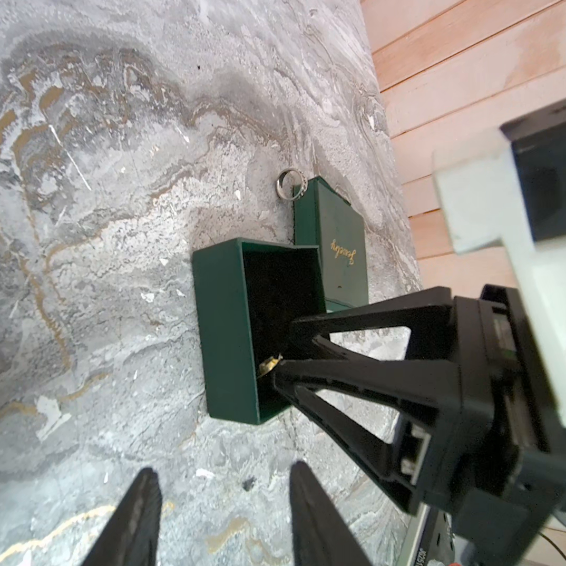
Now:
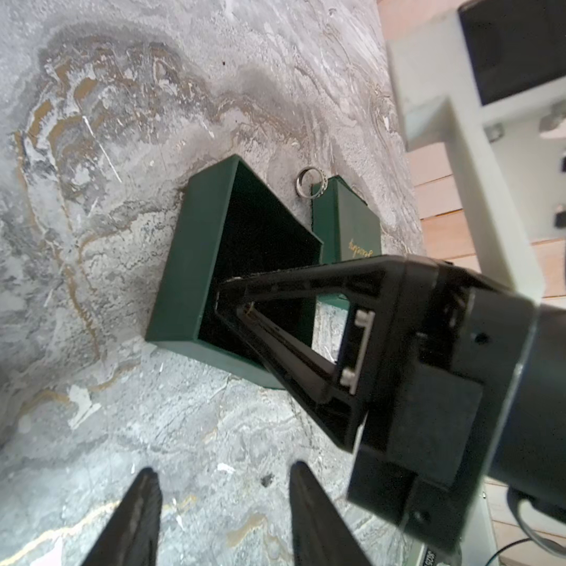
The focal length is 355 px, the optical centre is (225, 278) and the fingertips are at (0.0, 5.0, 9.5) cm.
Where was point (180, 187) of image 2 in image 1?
[153, 193]
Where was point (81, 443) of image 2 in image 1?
[50, 455]
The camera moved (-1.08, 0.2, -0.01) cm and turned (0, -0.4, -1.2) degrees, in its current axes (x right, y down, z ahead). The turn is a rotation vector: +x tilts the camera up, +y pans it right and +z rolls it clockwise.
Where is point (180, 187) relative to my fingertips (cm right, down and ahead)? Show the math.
Same point in image 1: (153, 193)
Lens distortion: small
Corrected for the turn = (153, 193) rotated by (0, 0.4, 1.2) degrees = (157, 192)
Shift in x = 157 - 180 = -23 px
Pixels from centre = 157 - 225 = -68 px
Depth = (focal length · move right - pixels from centre · move ahead) / shift = (355 · (-1.08) - (-68) · (-0.01)) / (-23) = (-383.4 - 0.68) / (-23) = -384.08 / (-23) = 16.7 cm
Right of the camera ≈ -2.1 cm
Down from the camera ≈ -4.0 cm
Offset = (right, down, depth) - fingertips = (-2.1, -4.0, 16.7) - (0.0, 5.0, 9.5) = (-2.1, -9.0, 7.2) cm
If I closed now, would that point be between the fingertips? no
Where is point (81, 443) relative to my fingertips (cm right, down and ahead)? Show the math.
Same point in image 1: (50, 455)
Lens distortion: small
Corrected for the turn = (50, 455) rotated by (0, 0.4, 1.2) degrees = (49, 451)
Shift in x = 49 - 81 = -32 px
Pixels from centre = 49 - 225 = -176 px
Depth = (focal length · move right - pixels from centre · move ahead) / shift = (355 · (-1.08) - (-176) · (-0.01)) / (-32) = (-383.4 - 1.76) / (-32) = -385.16 / (-32) = 12.0 cm
Right of the camera ≈ -4.8 cm
Down from the camera ≈ 5.2 cm
Offset = (right, down, depth) - fingertips = (-4.8, 5.2, 12.0) - (0.0, 5.0, 9.5) = (-4.8, 0.2, 2.5) cm
If I closed now, would that point be between the fingertips? no
